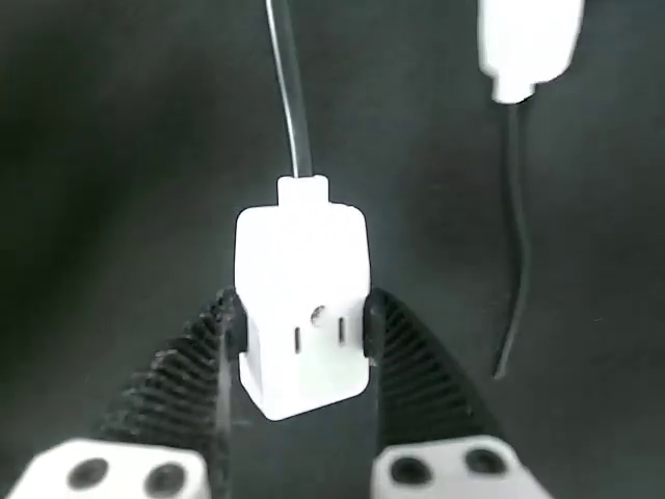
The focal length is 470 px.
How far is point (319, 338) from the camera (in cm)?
12.7
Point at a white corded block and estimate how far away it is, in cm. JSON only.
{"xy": [301, 248], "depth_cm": 12.2}
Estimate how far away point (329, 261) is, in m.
0.125
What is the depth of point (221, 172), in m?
0.190
